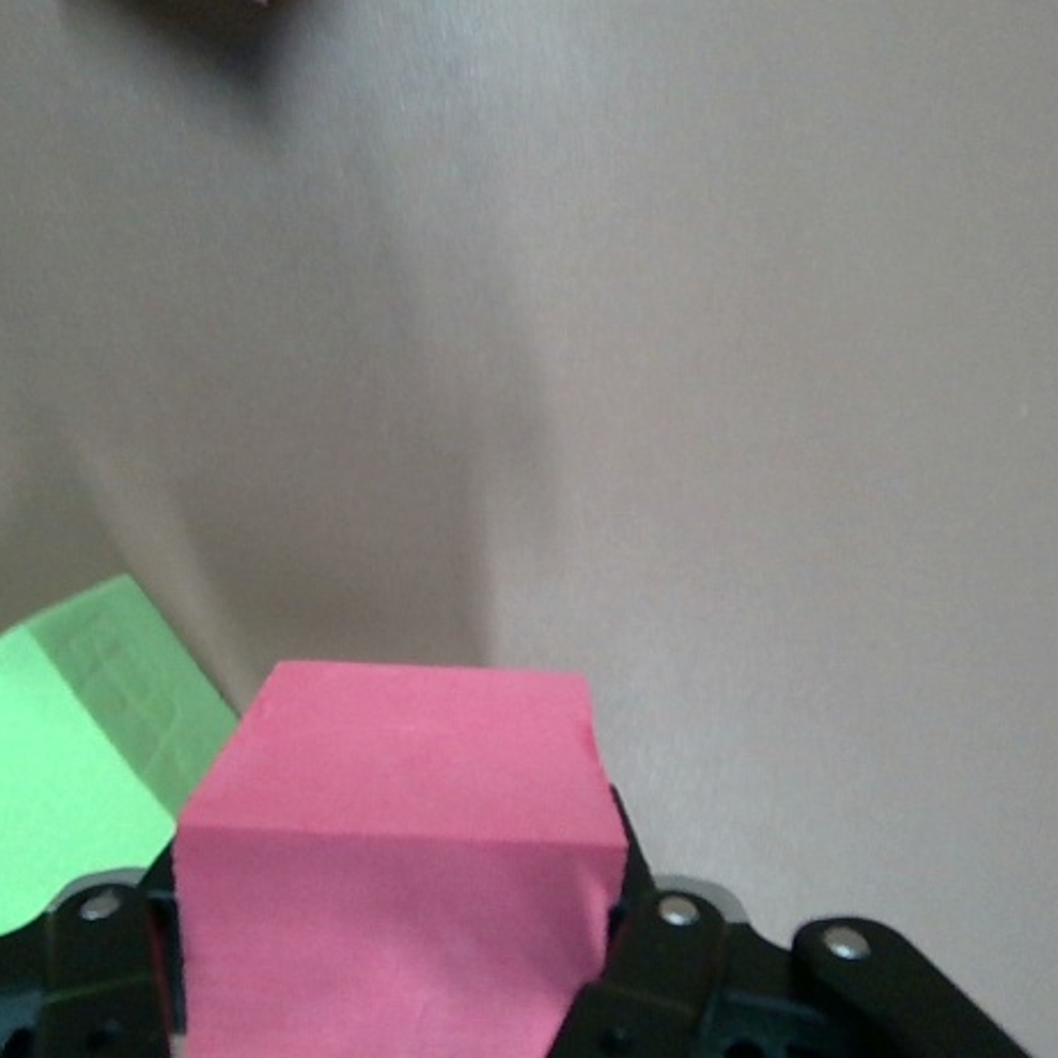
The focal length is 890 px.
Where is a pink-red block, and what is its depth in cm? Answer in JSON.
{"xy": [400, 852], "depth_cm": 11.4}
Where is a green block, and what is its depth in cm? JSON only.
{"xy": [42, 769], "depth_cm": 18.1}
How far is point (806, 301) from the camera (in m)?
0.229
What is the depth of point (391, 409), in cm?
23.2
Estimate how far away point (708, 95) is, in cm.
22.3
